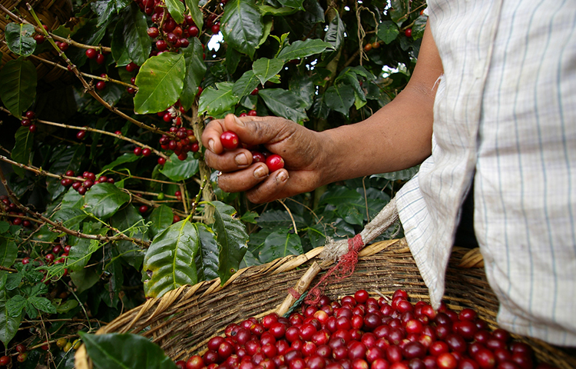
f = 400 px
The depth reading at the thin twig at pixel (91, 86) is 44.8 cm.
